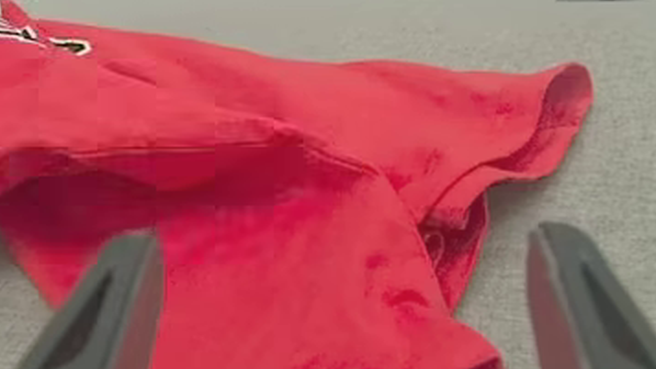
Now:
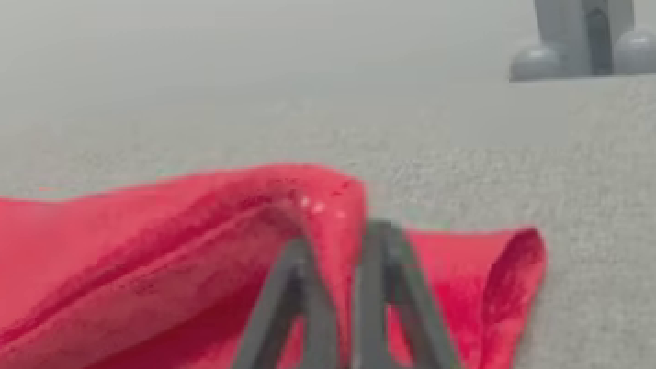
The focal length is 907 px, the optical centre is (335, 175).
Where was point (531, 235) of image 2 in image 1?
[579, 70]
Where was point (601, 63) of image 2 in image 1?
hidden
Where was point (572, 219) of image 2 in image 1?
[613, 75]
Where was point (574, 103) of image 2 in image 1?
[609, 5]
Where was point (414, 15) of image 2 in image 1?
out of view
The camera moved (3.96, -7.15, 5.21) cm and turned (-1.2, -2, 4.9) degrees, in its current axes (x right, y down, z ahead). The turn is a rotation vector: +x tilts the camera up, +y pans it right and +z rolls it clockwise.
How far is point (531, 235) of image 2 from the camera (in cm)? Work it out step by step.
Same point in image 1: (579, 70)
Lens distortion: small
With the camera's turn undone = (579, 70) rotated by (1.2, 2, -4.9) degrees = (603, 27)
Parallax in y = 27 - 235 = -208 px
Pixels from centre = 27 - 175 = -148 px
Depth = (focal length * move down - pixels from centre * move ahead) / parallax = (907 * (-7.15) - (-148) * 5.21) / (-208) = (-6485.05 - (-771.08)) / (-208) = -5713.97 / (-208) = 27.5 cm
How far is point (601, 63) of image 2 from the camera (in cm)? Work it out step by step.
Same point in image 1: hidden, so can't triangulate
Depth by eye ~ 69.3 cm
